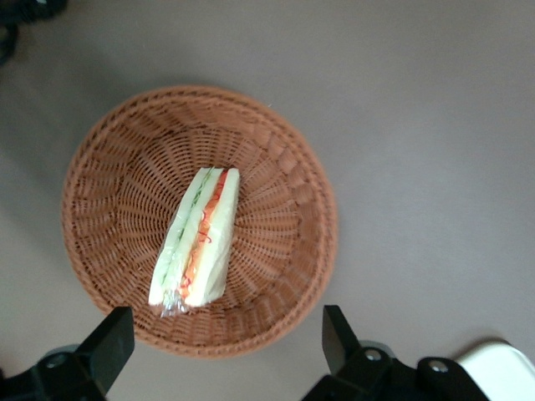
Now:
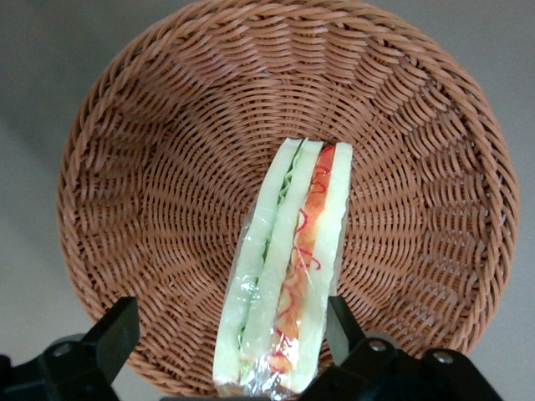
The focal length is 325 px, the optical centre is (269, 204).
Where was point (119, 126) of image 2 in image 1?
[97, 168]
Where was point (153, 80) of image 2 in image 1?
[115, 140]
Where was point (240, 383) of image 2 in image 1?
[163, 304]
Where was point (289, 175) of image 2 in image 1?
[199, 191]
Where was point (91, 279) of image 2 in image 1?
[85, 266]
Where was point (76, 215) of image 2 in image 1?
[73, 225]
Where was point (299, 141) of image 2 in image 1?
[208, 169]
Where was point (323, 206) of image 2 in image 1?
[216, 207]
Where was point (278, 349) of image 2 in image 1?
[183, 284]
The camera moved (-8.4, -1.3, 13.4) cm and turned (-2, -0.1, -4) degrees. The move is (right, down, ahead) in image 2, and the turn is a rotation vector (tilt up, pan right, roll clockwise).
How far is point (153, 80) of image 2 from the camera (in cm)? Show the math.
Match in image 1: (115, 140)
Lens distortion: small
Without the rotation = (115, 140) rotated by (2, 0.1, 4) degrees = (120, 118)
Disparity in y = 118 − 80 = 38 px
Pixels from centre = 118 − 204 = -86 px
Depth = (focal length × move down − pixels from centre × move ahead) / disparity = (325 × (-1.3) − (-86) × 13.4) / 38 = (-422.5 − (-1152.4)) / 38 = 729.9 / 38 = 19.2 cm
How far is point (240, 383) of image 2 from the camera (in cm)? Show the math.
Match in image 1: (163, 304)
Lens distortion: small
Without the rotation = (163, 304) rotated by (2, 0.1, 4) degrees = (158, 284)
Disparity in y = 284 − 383 = -99 px
Pixels from centre = 284 − 204 = 80 px
Depth = (focal length × move down − pixels from centre × move ahead) / disparity = (325 × (-1.3) − 80 × 13.4) / (-99) = (-422.5 − 1072) / (-99) = -1494.5 / (-99) = 15.1 cm
